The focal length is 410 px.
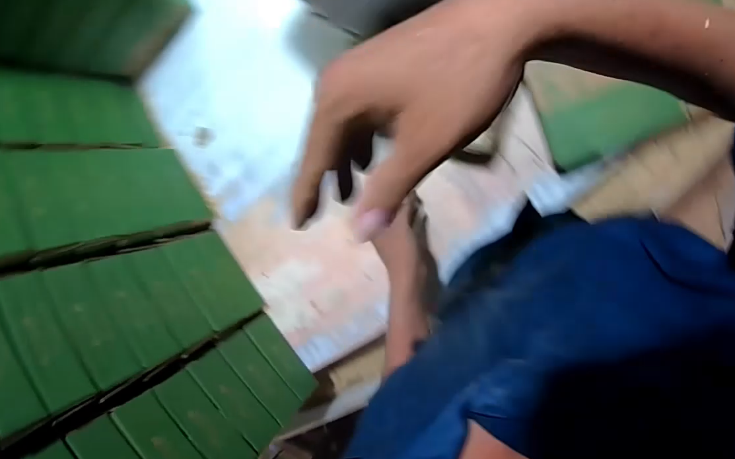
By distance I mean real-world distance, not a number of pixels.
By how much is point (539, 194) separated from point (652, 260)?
0.474m

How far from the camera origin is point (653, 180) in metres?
0.615

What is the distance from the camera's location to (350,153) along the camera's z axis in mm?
194

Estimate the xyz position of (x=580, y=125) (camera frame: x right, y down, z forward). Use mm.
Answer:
(343, -160, 574)

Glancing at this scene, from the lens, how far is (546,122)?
0.584m

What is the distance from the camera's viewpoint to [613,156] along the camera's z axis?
0.607 metres

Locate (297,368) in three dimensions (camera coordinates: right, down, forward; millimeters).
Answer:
(-148, 291, 804)

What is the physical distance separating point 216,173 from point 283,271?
24.7 centimetres

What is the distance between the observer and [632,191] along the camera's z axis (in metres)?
0.630

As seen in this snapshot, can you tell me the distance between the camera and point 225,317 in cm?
69.9

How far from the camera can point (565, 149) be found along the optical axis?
1.927ft

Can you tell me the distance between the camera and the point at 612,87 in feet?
1.823

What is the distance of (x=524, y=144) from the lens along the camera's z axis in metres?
0.632

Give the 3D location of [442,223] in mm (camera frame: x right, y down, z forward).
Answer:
(130, -9, 698)

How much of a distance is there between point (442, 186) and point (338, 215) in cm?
19.7
